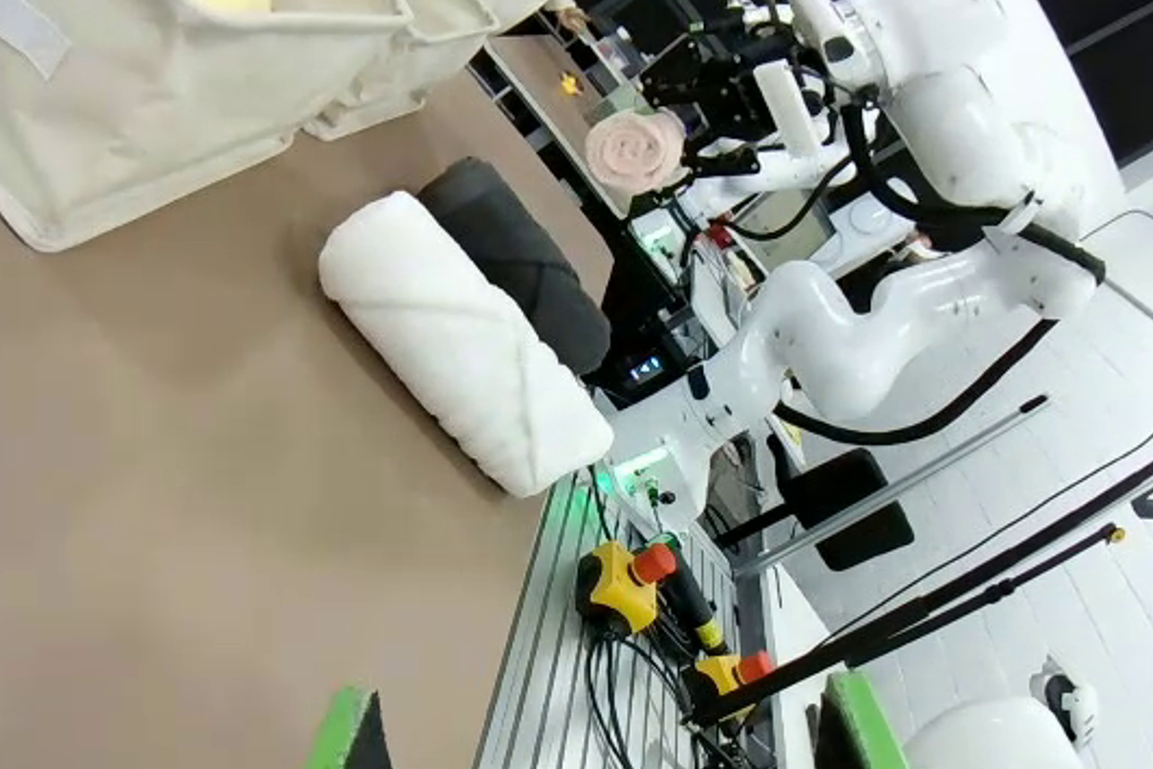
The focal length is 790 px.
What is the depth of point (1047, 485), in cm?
246.5
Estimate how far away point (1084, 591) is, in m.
2.089
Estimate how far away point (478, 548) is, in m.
0.470
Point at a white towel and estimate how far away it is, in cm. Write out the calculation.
Location: (450, 333)
Endpoints: (350, 219), (570, 471)
Size in the image = √((570 - 350)² + (471 - 219)²) = 335 px
True size ≈ 20.8 cm
Depth = focal length × true size / size in the image = 790 × 20.8 / 335 = 49.1 cm
